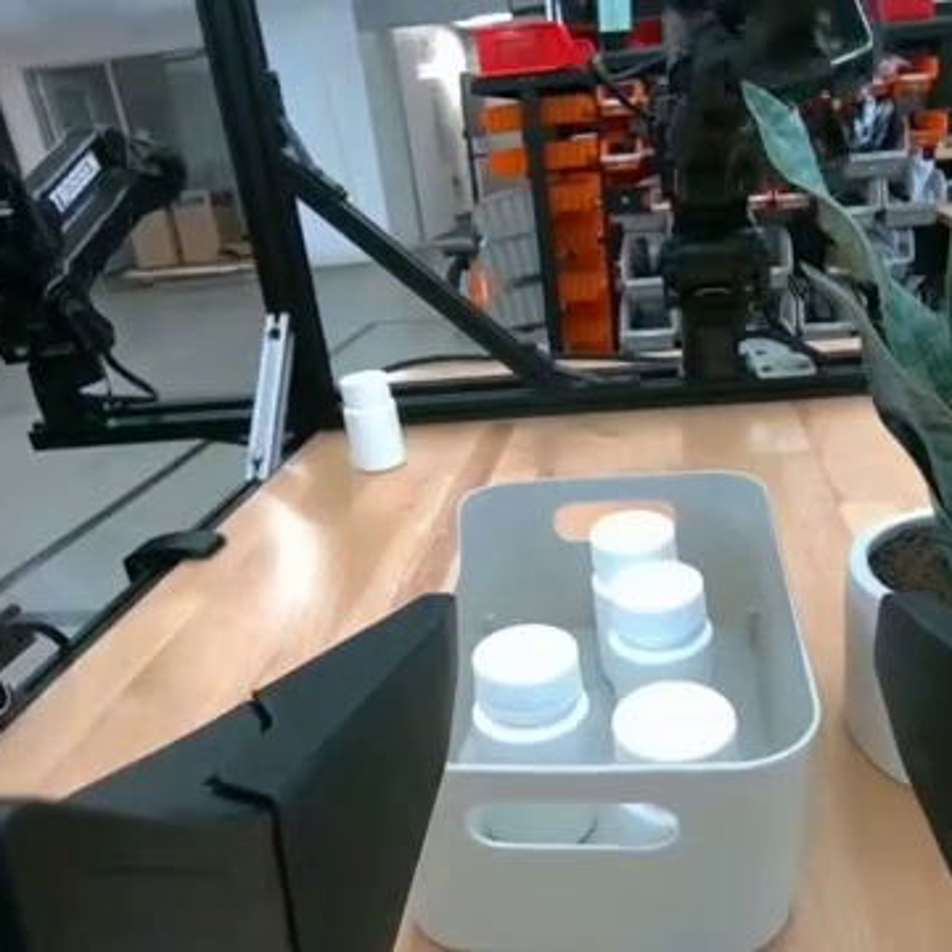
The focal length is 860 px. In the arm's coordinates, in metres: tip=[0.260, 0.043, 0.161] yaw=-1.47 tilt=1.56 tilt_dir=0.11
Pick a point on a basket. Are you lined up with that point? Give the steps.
Basket: at (691, 895)
Where the gripper would land if it went straight down: below the picture
Offset right in the picture ≈ 0.005 m
Offset up in the picture ≈ 0.085 m
Picture right, in the arm's axes = (cos(yaw), sin(yaw)) = (cos(-1.47), sin(-1.47)) = (0.101, -0.995)
Picture up, in the arm's axes = (-sin(yaw), cos(yaw)) = (0.995, 0.101)
Move = offset right · picture right + offset up · picture up = 0.005 · (0.101, -0.995) + 0.085 · (0.995, 0.101) = (0.085, 0.004) m
Target = tip + move = (0.260, 0.043) + (0.085, 0.004) = (0.345, 0.047) m
Distance to move = √(0.085² + 0.004²) = 0.085 m
Lined up (within 0.02 m)? 0.085 ≥ 0.02, so no
